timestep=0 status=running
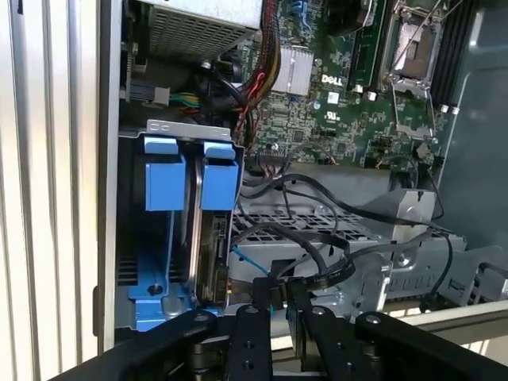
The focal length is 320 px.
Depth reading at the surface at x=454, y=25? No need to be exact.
~15in
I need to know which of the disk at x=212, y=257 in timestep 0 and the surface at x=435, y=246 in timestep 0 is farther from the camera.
the surface at x=435, y=246 in timestep 0
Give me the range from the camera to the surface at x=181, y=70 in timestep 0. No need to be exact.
~11in
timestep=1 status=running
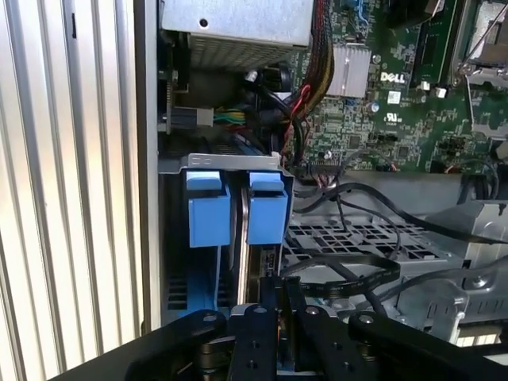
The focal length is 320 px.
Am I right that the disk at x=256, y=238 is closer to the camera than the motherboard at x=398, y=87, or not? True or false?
true
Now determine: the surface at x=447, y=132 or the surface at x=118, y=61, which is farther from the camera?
the surface at x=447, y=132
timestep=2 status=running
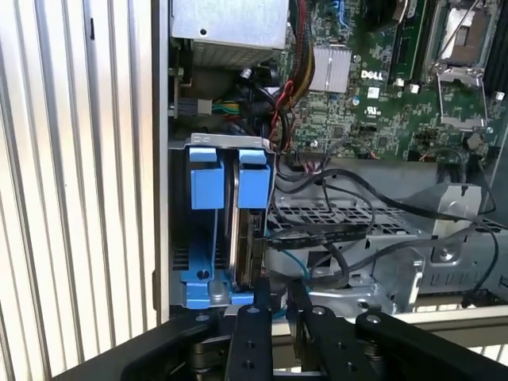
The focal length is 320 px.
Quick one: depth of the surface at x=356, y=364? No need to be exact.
~3in
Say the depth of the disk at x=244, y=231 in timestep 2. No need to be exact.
~9in
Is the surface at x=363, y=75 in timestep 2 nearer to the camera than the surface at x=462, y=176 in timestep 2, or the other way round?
the surface at x=363, y=75 in timestep 2
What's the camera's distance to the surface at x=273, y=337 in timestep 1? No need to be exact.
~4in
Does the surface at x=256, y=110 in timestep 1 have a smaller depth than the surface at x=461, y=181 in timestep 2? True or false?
true
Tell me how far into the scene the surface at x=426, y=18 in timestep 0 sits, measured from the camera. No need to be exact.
~14in
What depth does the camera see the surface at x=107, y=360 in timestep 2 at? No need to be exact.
~3in
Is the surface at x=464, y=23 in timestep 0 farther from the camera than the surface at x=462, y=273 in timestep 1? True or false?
true
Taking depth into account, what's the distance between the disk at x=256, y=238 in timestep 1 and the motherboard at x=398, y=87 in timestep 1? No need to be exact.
~9in
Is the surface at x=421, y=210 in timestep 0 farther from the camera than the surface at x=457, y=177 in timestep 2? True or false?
false
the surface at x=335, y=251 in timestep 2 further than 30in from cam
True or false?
false
